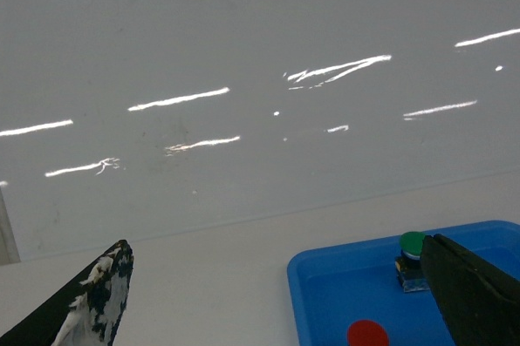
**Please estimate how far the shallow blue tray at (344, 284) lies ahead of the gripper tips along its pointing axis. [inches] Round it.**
10 inches ahead.

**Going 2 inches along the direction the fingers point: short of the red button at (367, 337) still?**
yes

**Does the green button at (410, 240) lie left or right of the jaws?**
The answer is right.

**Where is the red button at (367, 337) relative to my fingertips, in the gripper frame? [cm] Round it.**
The TCP reaches the red button at (367, 337) after a tool-frame translation of 10 centimetres to the right, 24 centimetres down and 13 centimetres forward.

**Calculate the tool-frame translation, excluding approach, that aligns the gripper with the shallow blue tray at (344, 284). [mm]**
The in-plane displacement from the gripper axis to the shallow blue tray at (344, 284) amounts to 122 millimetres to the right and 310 millimetres down.

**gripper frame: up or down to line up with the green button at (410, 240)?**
In the gripper frame, pointing straight at the green button at (410, 240) requires the gripper to move down.

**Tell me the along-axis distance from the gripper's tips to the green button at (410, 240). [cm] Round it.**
24 centimetres more.

